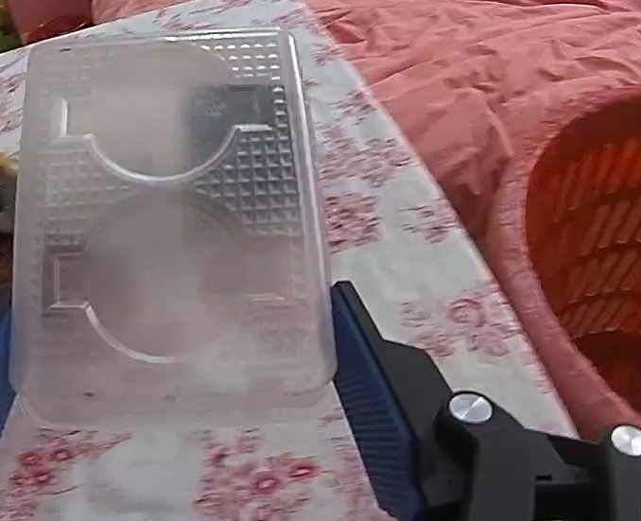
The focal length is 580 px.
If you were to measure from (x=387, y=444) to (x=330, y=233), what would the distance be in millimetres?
189

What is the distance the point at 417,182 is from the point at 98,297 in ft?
0.699

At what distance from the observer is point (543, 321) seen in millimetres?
232

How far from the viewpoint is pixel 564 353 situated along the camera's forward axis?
0.220 meters

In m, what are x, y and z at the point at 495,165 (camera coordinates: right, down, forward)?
(0.230, -0.112, 0.725)

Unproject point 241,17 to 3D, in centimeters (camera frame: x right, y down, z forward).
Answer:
(-6.4, -21.0, 47.2)

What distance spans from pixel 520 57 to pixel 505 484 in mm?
891

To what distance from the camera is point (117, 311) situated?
0.340ft

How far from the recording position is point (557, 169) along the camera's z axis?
0.333 metres

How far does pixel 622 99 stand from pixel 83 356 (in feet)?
1.171

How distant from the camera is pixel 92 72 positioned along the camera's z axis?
0.370 feet

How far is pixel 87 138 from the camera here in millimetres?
109

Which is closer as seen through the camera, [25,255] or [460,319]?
[25,255]

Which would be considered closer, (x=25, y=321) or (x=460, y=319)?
(x=25, y=321)

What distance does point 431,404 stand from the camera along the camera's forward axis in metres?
0.089

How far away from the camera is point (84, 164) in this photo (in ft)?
0.355

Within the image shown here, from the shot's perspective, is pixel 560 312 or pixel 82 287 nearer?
pixel 82 287
